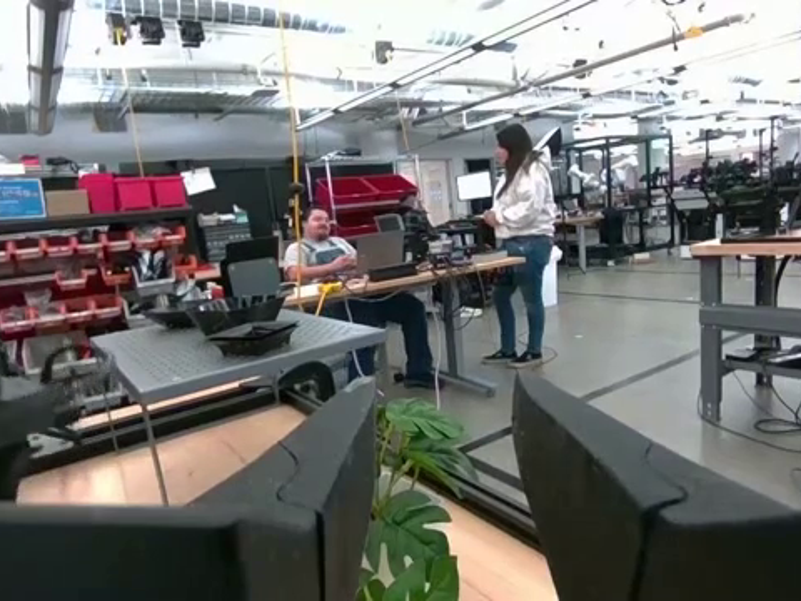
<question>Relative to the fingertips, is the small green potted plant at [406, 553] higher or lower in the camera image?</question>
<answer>Lower.</answer>
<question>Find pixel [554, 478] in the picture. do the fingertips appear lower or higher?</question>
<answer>Higher.</answer>
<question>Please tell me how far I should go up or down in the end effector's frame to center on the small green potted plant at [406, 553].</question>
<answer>Down: 20 centimetres.</answer>
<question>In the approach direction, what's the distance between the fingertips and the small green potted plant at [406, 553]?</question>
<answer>15 centimetres.</answer>
